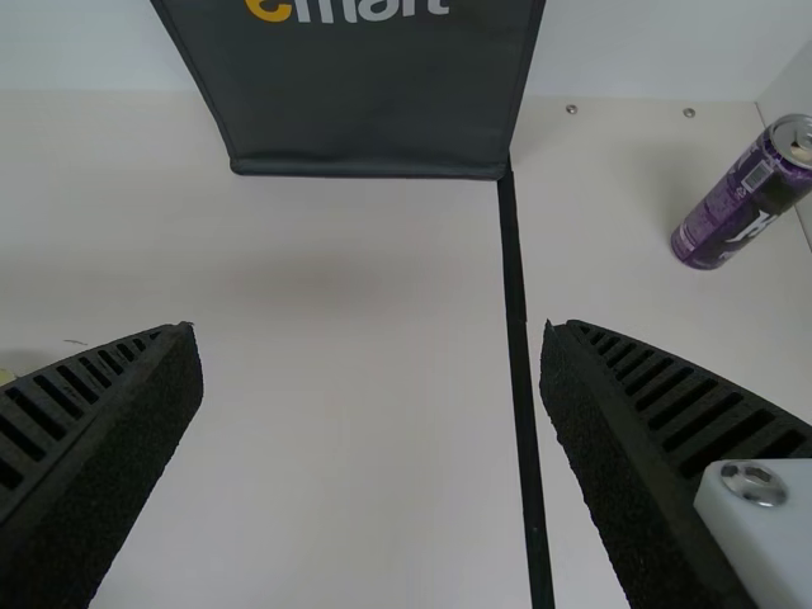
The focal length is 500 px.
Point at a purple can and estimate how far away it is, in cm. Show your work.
Pixel: (742, 204)
Opposite edges: (727, 170), (775, 218)
Size in pixels = √((775 - 727)² + (218 - 170)²) = 68 px
Actual size ≈ 5.6 cm
Distance = focal length · actual size / size in pixels = 500 · 5.6 / 68 = 41.2 cm
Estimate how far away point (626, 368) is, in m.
0.093
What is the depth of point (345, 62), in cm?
41.1
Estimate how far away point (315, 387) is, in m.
0.440
